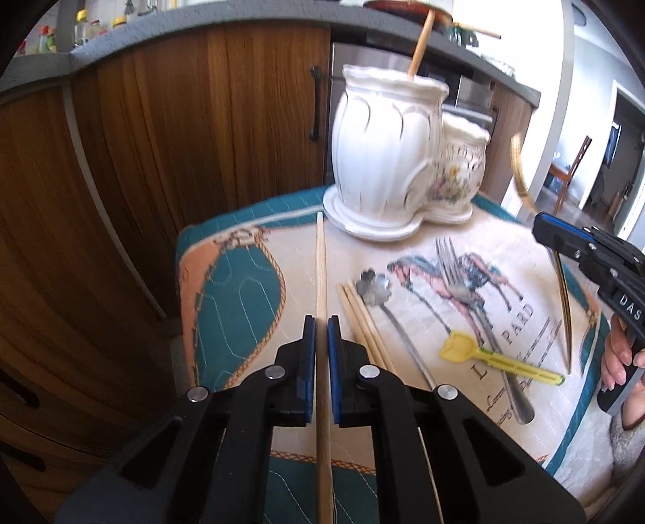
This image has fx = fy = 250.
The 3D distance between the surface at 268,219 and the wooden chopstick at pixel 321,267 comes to 11.4cm.
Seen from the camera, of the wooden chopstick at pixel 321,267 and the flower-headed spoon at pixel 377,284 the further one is the flower-headed spoon.
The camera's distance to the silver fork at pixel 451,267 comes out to 21.3cm.
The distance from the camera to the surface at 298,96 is 36.8cm.
